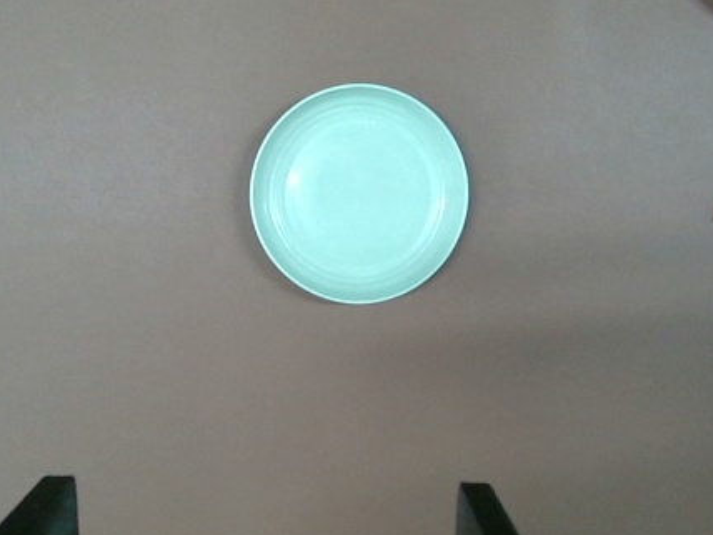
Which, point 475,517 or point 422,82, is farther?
point 422,82

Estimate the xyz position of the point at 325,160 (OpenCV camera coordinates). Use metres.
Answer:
(-0.030, -0.100, 0.610)

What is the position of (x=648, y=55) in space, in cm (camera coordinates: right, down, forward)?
(27.6, -20.0, 63.0)

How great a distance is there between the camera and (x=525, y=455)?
25.97 inches

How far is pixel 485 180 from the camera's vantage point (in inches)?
24.75

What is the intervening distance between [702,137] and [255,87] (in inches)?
16.92

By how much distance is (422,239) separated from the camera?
0.62 metres

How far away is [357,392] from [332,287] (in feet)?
0.36

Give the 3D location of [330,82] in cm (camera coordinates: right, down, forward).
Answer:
(-2.5, -17.4, 60.8)

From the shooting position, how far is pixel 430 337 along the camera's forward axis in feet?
2.10

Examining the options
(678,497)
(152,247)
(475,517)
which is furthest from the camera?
(678,497)

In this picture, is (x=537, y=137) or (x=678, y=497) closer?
(x=537, y=137)

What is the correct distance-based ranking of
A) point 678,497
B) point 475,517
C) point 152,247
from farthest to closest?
1. point 678,497
2. point 152,247
3. point 475,517

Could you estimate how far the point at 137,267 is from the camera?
23.98 inches

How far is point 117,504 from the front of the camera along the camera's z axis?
630mm

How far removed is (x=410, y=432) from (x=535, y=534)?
6.65 inches

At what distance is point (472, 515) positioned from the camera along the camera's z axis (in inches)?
5.40

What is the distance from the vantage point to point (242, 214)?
0.61 meters

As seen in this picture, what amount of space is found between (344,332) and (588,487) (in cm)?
29.6

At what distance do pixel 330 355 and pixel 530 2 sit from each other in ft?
1.26

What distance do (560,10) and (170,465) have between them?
1.896 feet

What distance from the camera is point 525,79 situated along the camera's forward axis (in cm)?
62.2
